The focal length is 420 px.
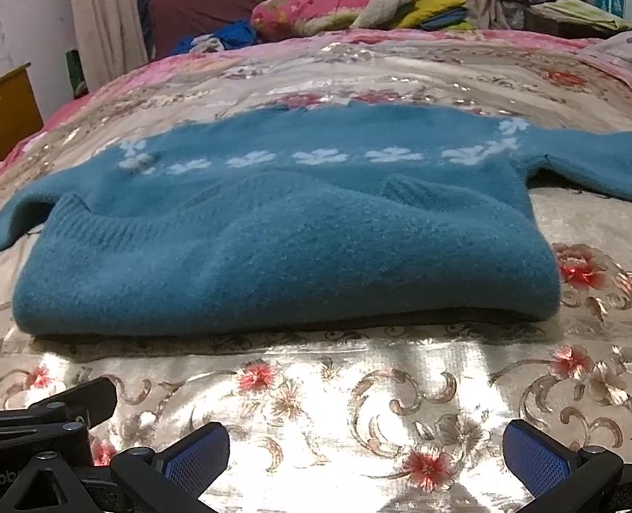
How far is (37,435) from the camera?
106 millimetres

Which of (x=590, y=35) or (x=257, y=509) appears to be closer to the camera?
(x=257, y=509)

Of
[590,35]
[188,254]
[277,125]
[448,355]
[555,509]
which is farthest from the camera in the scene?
[590,35]

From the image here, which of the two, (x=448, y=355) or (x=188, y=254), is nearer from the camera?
(x=448, y=355)

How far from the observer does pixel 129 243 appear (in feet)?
0.98

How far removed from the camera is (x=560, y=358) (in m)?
0.21

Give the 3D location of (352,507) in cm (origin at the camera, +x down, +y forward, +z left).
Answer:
(11.4, 16.8, -1.4)

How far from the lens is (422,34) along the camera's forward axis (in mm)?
1129

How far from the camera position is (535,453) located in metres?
0.09

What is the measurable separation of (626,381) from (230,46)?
2.07 meters

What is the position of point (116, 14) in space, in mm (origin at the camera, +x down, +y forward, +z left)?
(-1422, 1947, 1167)

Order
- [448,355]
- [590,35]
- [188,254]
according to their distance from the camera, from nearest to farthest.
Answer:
[448,355] → [188,254] → [590,35]

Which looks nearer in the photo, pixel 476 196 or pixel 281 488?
pixel 281 488

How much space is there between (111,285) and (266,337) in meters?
0.11

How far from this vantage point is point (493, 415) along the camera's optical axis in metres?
0.19

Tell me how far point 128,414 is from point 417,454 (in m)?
0.17

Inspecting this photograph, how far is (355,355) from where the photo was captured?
236 millimetres

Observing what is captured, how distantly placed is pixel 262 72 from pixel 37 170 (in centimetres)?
49.0

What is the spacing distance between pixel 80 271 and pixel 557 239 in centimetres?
35.5

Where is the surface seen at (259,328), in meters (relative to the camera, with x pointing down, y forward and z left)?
(0.043, 0.255, 0.035)

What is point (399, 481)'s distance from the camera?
0.17 meters

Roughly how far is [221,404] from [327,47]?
931 mm

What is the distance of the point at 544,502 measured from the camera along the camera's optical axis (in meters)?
0.06
